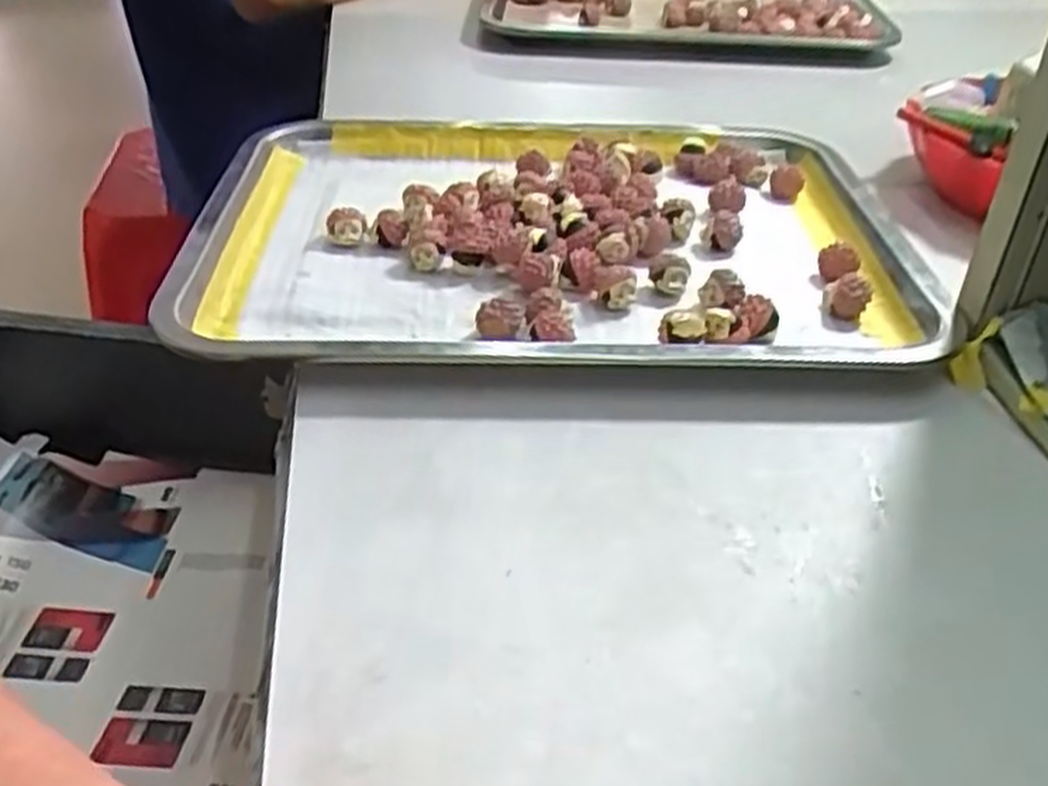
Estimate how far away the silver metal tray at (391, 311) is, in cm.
49.9
